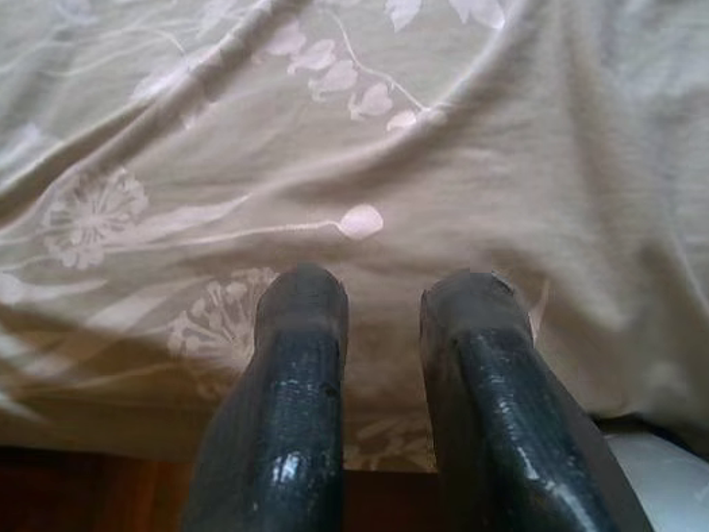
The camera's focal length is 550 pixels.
Input: Is it the sheet at (312, 111) or the point at (684, 331) that's closer to the camera?
(1) the sheet at (312, 111)
(2) the point at (684, 331)
Output: 2
Input: Depth reading at the point at (315, 392)?
(1) 128 millimeters
(2) 64 millimeters
Output: 2
Input: Please report the distance between the lens and the point at (76, 282).
(1) 155 millimeters
(2) 289 millimeters
Output: 2
Input: The sheet at (312, 111) from the point at (137, 81), distance?
(1) 557 millimeters
(2) 110 millimeters
(3) 325 millimeters
(4) 189 millimeters
Output: 2
Input: I need the actual distance from the point at (76, 282) to the point at (539, 218), not the on-screen one.
(1) 242 millimeters
(2) 154 millimeters
(3) 98 millimeters
Output: 1
